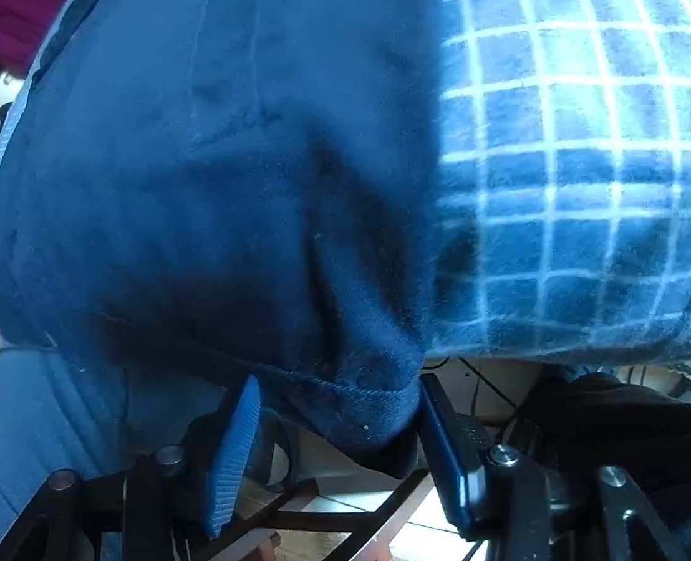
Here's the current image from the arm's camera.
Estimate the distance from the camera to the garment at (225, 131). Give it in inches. 4.1
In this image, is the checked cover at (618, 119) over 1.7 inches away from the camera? Yes.
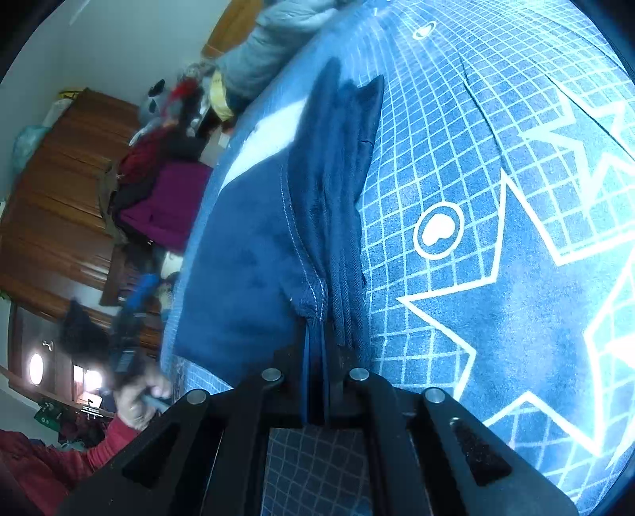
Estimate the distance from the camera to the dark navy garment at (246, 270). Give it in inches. 6.8
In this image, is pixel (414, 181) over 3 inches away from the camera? Yes.
